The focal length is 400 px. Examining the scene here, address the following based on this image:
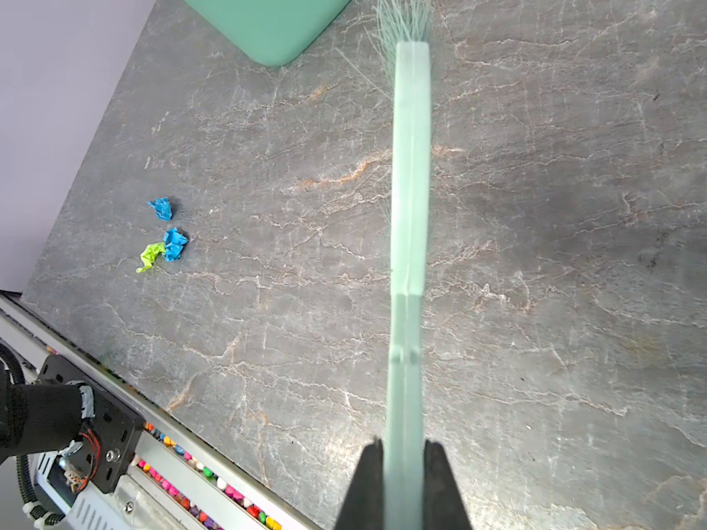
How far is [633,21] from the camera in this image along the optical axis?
0.897ft

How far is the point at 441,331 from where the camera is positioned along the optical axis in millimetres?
300

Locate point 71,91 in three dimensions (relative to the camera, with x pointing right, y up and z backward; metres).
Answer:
(-0.445, 0.263, -0.680)

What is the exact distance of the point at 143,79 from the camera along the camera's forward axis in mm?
627

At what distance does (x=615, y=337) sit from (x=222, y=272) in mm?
364

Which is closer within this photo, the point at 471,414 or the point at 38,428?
the point at 471,414

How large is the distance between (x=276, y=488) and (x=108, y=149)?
0.52 metres

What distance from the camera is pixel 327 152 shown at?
40.2 centimetres

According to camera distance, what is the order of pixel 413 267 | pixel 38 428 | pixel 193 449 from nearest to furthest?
pixel 413 267, pixel 193 449, pixel 38 428

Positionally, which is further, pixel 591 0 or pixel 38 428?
pixel 38 428

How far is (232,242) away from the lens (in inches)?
17.42

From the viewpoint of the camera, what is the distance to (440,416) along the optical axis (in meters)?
0.29

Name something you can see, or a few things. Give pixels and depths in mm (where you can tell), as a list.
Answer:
- mint-green bin [284,13]: 407 mm
- matching brush [411,173]

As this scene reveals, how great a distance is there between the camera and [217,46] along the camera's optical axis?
547 mm

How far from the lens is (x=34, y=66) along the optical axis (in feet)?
2.10

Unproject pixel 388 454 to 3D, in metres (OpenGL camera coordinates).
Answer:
(0.008, -0.036, -0.085)

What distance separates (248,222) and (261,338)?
11.9cm

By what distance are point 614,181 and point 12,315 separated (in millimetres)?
776
